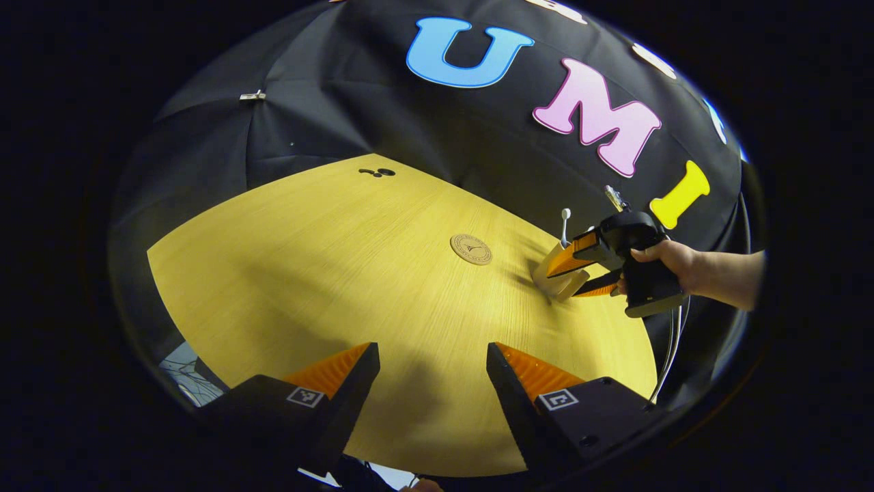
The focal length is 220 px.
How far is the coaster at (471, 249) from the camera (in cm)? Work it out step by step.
Physical size ≈ 9.6 cm
Opposite edges: (450, 238), (492, 259)
Size in pixels = √((492 - 450)² + (259 - 238)²) = 47 px
Distance from the camera = focal length · physical size / size in pixels = 220 · 9.6 / 47 = 44.9 cm
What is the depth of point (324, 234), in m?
0.311
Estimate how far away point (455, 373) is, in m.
0.213
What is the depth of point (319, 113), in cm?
49.8
